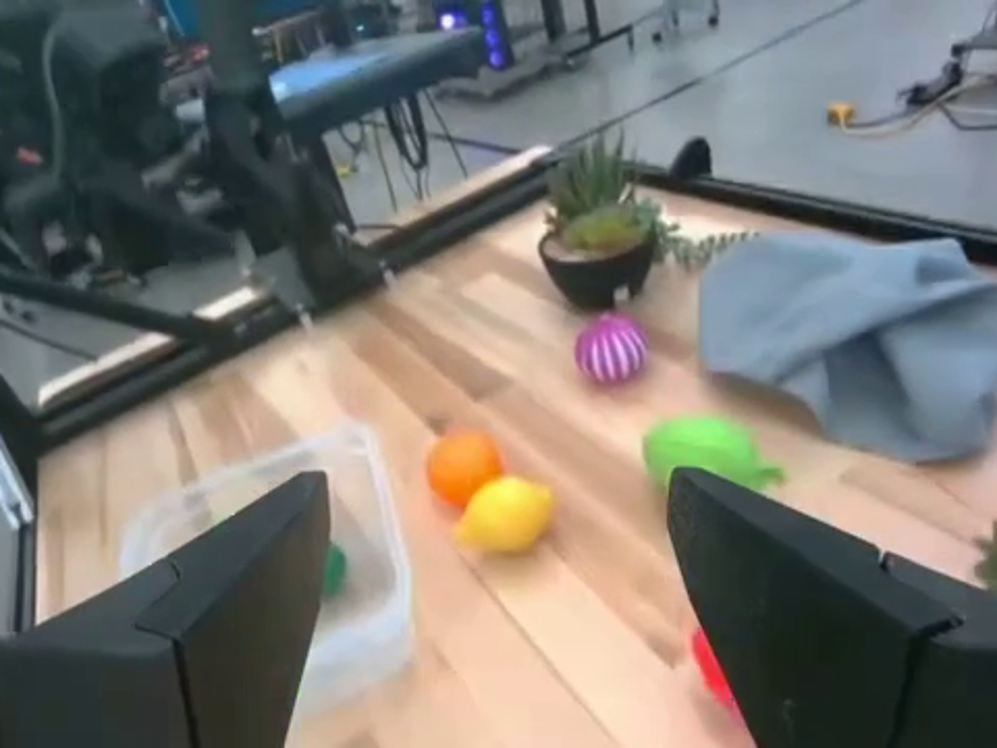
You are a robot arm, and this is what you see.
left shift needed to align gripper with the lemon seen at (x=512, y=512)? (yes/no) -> no
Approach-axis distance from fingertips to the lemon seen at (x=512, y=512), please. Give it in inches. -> about 9.8 inches
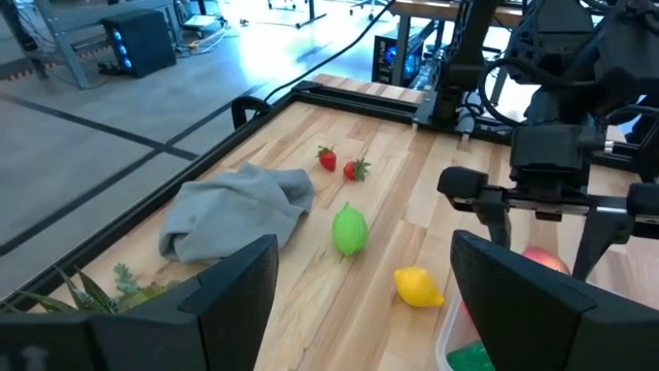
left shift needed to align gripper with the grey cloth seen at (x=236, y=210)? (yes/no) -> yes
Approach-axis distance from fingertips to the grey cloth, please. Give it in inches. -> about 12.6 inches
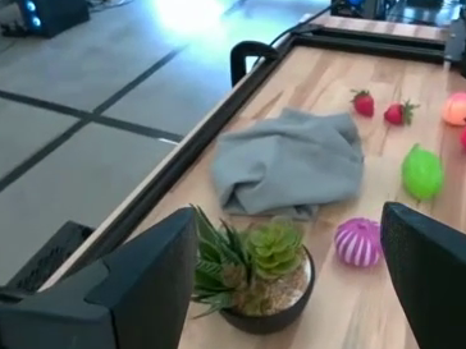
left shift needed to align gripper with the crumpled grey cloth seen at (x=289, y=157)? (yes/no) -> no
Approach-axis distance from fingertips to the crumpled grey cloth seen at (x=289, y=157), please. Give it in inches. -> about 15.2 inches
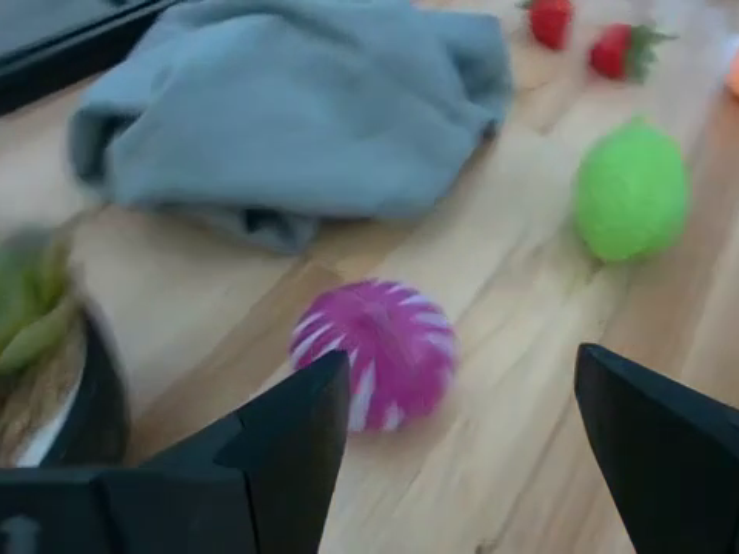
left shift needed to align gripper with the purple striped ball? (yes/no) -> yes
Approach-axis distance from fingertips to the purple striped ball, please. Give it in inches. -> about 1.5 inches
